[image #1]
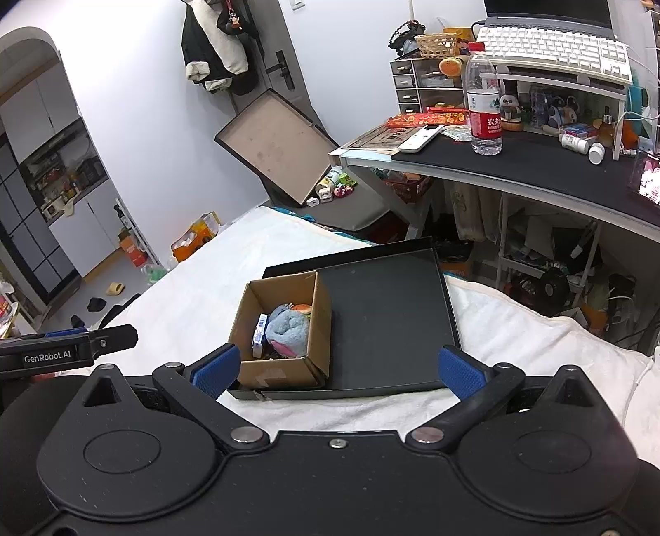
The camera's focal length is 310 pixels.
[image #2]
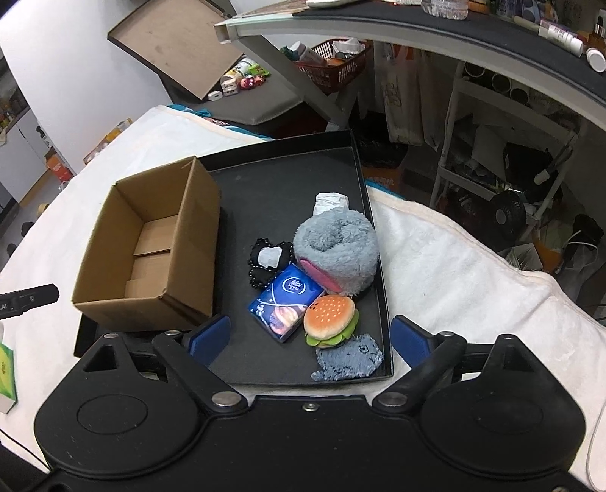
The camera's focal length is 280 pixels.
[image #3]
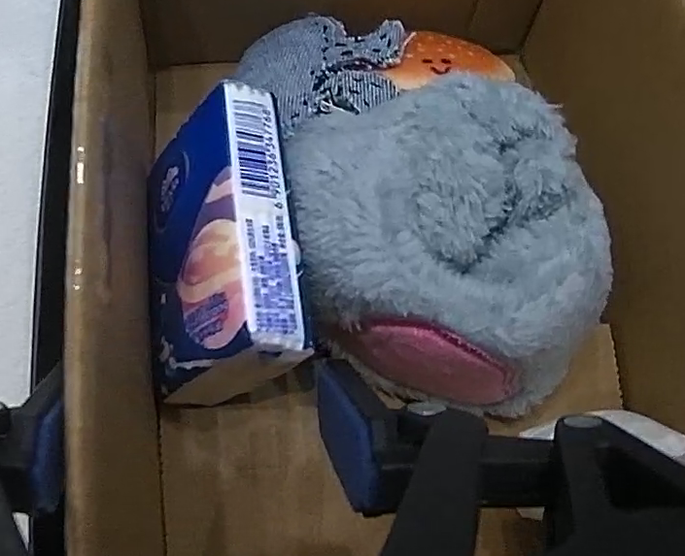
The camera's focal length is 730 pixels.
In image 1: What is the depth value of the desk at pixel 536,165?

I'd estimate 16.9 inches.

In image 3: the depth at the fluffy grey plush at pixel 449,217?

6.3 inches from the camera.

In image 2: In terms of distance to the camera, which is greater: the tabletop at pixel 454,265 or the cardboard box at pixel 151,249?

The cardboard box sits farther back.

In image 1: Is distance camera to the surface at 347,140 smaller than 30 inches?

No.

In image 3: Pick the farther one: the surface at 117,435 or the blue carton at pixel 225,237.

The blue carton at pixel 225,237.

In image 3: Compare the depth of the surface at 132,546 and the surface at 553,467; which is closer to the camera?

The surface at 553,467 is nearer.

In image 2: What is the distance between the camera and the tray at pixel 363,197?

Estimated at 13.9 inches.

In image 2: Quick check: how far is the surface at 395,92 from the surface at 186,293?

The distance is about 23.3 inches.

